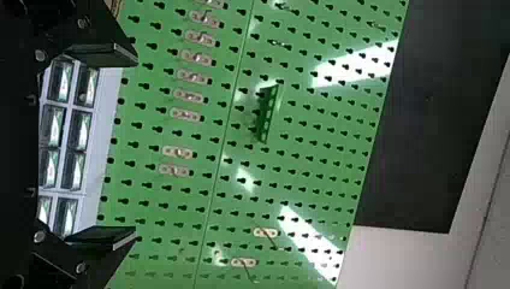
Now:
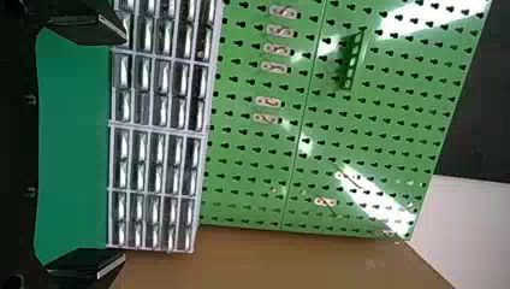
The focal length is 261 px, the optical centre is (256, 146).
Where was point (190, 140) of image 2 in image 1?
[62, 201]
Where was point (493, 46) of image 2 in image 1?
[396, 107]
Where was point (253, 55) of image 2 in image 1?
[161, 100]
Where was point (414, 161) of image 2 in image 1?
[334, 215]
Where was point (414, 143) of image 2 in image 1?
[333, 197]
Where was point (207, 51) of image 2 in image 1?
[91, 94]
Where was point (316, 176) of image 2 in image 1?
[233, 234]
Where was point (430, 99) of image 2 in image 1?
[346, 153]
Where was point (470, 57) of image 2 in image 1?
[378, 115]
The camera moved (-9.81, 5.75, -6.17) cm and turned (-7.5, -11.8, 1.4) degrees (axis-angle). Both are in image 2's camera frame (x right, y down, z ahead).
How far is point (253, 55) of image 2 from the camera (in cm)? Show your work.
Same point in image 1: (161, 100)
Lens distortion: small
Without the rotation = (161, 100) rotated by (7.5, 11.8, -1.4) degrees = (215, 69)
Shift in x = 215 − 253 = -38 px
Pixels from centre = 215 − 256 = -41 px
Depth = (focal length × move right − pixels from centre × move ahead) ÷ shift = (261 × (-9.81) − (-41) × (-6.17)) ÷ (-38) = (-2560.41 − 252.97) ÷ (-38) = -2813.38 ÷ (-38) = 74.0 cm
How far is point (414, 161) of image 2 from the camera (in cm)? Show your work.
Same point in image 1: (334, 215)
Lens distortion: small
Without the rotation = (334, 215) rotated by (7.5, 11.8, -1.4) degrees = (396, 181)
Shift in y = 181 − 161 = 20 px
Pixels from centre = 181 − 146 = 35 px
Depth = (focal length × move down − pixels from centre × move ahead) ÷ shift = (261 × 5.75 − 35 × (-6.17)) ÷ 20 = (1500.75 − (-215.95)) ÷ 20 = 1716.7 ÷ 20 = 85.8 cm
